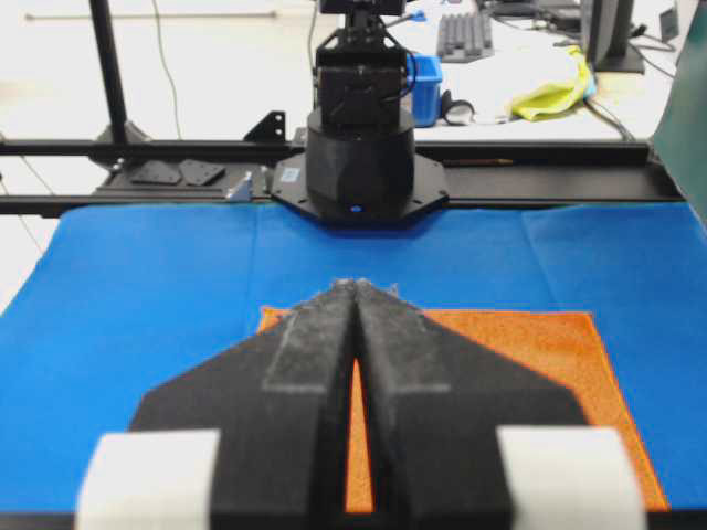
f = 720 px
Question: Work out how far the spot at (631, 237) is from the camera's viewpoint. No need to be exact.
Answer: 24 inches

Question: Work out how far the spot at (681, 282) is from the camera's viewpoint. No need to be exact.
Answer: 22 inches

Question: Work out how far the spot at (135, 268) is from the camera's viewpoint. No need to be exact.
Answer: 23 inches

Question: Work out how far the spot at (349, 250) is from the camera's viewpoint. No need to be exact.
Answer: 24 inches

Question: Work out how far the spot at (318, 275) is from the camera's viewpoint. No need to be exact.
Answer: 23 inches

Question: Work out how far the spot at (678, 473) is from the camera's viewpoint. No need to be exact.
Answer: 17 inches

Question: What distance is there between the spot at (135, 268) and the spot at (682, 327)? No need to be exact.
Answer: 17 inches

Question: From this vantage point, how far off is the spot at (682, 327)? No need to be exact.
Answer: 21 inches

